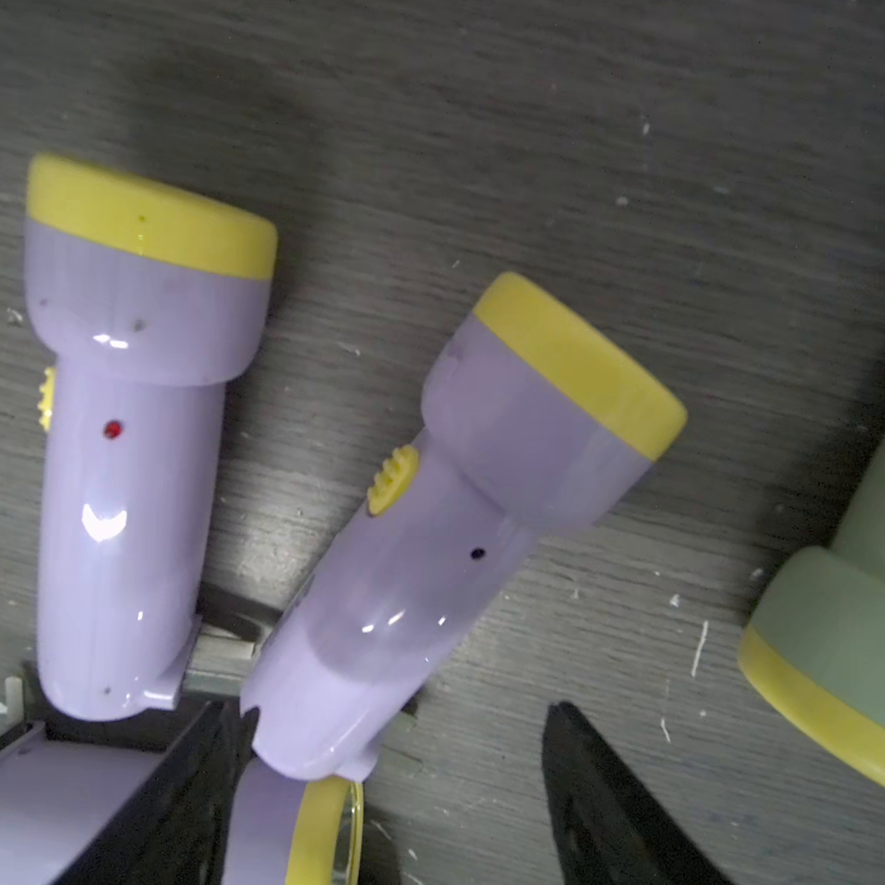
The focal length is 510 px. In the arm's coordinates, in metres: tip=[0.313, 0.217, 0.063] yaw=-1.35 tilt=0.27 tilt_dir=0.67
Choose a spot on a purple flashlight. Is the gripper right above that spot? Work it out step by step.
Purple flashlight: pixel (126, 466)
Going straight down, the gripper lands at: (412, 671)
Gap right in the picture ≈ -0.058 m
Gap up in the picture ≈ 0.042 m
Picture right, in the arm's axes = (cos(yaw), sin(yaw)) = (cos(-1.35), sin(-1.35)) = (0.219, -0.976)
Picture up, in the arm's axes = (-sin(yaw), cos(yaw)) = (0.976, 0.219)
Move = gap right × picture right + gap up × picture up = -0.058 × (0.219, -0.976) + 0.042 × (0.976, 0.219) = (0.028, 0.066) m
Target = tip + move = (0.313, 0.217) + (0.028, 0.066) = (0.341, 0.283) m
Distance to move = √(0.028² + 0.066²) = 0.072 m
Lined up (within 0.02 m)? 0.072 ≥ 0.02, so no
